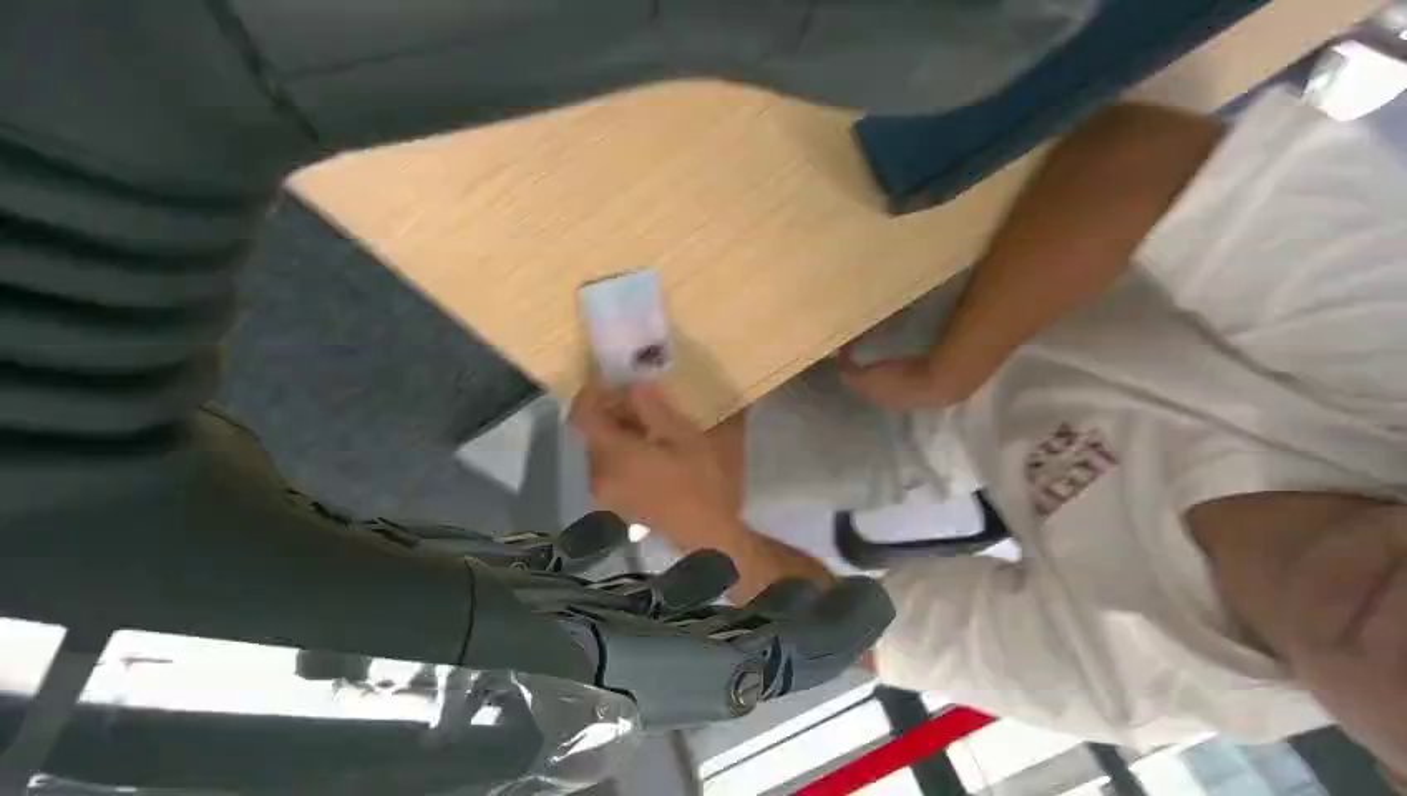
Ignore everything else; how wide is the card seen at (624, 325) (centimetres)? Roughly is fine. It measures about 6 centimetres.
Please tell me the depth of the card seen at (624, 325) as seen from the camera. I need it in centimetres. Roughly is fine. Maybe 52 centimetres.
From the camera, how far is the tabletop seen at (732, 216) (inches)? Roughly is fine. That's 19 inches.
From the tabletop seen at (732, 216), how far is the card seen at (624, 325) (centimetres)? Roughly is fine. About 11 centimetres.
